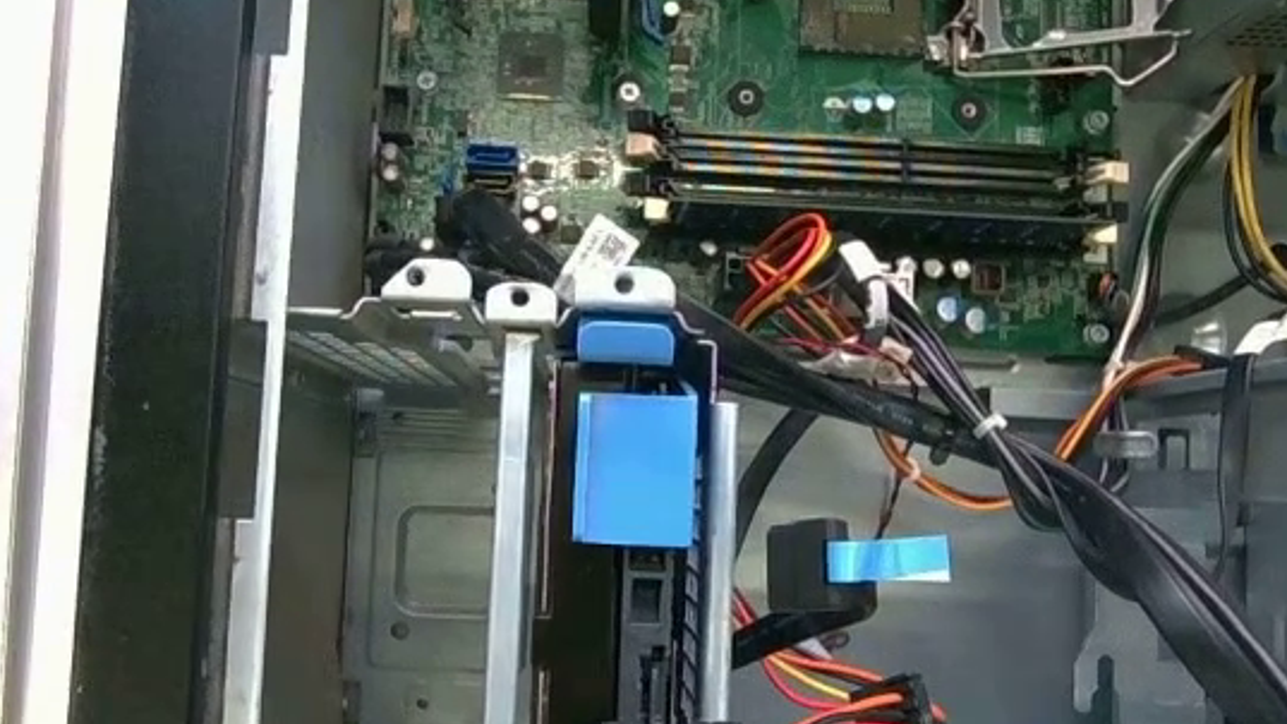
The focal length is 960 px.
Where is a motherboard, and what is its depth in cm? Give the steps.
Location: (667, 25)
Edges: (382, 86), (1110, 86)
Size in the image = 1110 − 382 = 728 px
Actual size ≈ 24.2 cm
Depth = focal length × actual size / size in the image = 960 × 24.2 / 728 = 31.9 cm
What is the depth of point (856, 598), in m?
0.15
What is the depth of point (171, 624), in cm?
14.4
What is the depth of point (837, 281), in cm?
25.6
